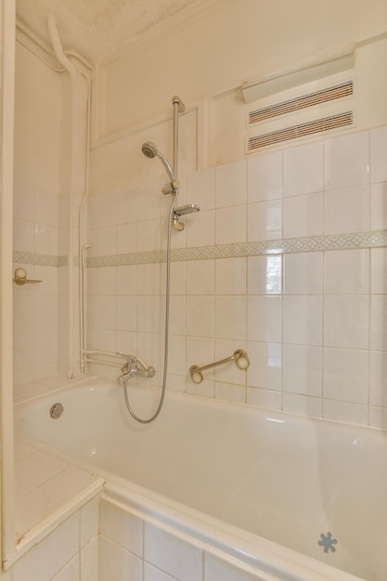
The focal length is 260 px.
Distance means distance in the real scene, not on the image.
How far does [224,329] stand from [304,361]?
0.39 m

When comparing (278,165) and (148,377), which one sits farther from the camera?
(148,377)

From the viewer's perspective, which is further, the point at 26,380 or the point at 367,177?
the point at 26,380

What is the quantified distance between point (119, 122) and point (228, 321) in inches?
56.9

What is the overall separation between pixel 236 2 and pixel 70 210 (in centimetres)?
140

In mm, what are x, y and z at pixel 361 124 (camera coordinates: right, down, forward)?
(679, -669, 1032)

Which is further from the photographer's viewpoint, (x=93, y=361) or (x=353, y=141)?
(x=93, y=361)

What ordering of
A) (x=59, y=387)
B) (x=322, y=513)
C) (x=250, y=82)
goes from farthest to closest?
1. (x=59, y=387)
2. (x=250, y=82)
3. (x=322, y=513)

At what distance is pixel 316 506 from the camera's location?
0.98 m

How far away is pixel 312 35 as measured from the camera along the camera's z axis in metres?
1.11

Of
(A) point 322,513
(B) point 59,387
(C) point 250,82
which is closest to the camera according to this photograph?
(A) point 322,513

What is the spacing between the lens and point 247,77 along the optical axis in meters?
1.23

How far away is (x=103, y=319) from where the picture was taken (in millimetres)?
1649

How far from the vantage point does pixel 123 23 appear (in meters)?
1.43

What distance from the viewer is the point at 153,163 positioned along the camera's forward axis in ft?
4.91

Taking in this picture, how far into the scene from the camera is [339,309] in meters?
1.05

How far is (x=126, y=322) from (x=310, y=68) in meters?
1.53

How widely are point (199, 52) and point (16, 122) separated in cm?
110

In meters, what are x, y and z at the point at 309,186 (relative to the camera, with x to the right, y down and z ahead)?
(0.50, -0.45, 1.10)

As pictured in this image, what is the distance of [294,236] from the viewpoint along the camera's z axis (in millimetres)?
1130

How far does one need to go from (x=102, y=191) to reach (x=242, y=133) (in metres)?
0.95

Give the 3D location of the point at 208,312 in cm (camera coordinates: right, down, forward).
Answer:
(8, 11, 131)

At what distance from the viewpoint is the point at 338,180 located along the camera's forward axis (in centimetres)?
106
